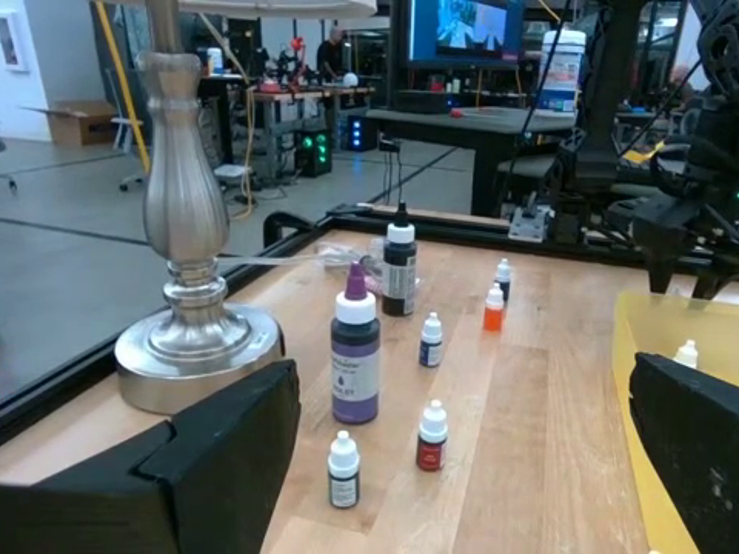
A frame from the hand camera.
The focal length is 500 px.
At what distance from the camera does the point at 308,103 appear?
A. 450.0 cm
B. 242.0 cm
A

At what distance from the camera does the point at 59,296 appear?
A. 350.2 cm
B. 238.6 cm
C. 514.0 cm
B

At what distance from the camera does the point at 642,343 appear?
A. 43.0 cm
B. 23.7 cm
A

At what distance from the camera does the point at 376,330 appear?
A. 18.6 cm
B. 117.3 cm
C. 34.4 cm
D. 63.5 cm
C

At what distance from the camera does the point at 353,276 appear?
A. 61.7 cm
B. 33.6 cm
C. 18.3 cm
B

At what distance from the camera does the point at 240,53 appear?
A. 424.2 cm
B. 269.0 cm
A

